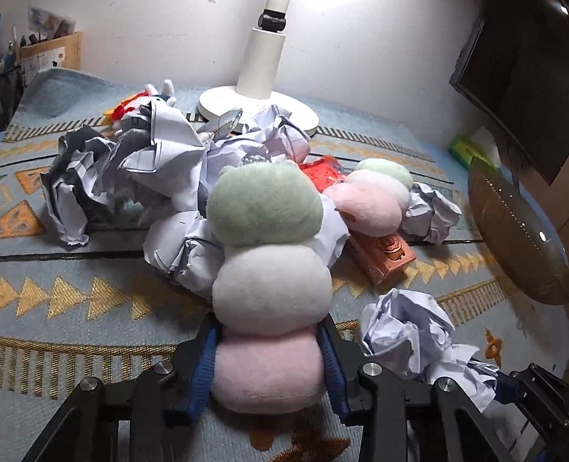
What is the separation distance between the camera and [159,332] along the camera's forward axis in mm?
111

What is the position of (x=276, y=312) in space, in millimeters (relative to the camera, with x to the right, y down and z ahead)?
(-3, 30, 92)

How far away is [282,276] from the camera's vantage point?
9.4cm

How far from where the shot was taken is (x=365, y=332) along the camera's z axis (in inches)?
4.74

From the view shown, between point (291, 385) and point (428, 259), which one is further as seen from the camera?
point (428, 259)

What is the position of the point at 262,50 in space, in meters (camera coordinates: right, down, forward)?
(-0.023, -0.231, 0.271)

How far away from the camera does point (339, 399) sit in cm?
6.9

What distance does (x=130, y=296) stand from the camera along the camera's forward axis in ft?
0.39

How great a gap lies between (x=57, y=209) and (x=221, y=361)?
141mm

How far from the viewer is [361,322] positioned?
0.13 meters

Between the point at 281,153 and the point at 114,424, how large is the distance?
0.653ft

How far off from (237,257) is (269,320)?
2.7cm

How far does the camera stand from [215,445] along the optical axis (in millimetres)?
82

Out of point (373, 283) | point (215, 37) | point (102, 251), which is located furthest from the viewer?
point (215, 37)

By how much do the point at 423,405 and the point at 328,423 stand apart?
6.3 centimetres

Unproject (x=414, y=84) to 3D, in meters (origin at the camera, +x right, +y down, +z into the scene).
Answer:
(0.269, -0.305, 0.421)

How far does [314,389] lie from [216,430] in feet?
0.16

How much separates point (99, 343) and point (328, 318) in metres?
0.11

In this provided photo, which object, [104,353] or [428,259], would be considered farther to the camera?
[428,259]

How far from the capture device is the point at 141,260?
136mm

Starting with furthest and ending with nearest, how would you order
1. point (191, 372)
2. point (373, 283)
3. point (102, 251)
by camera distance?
point (373, 283) > point (102, 251) > point (191, 372)

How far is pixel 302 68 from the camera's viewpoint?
0.37m

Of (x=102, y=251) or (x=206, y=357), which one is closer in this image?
(x=206, y=357)
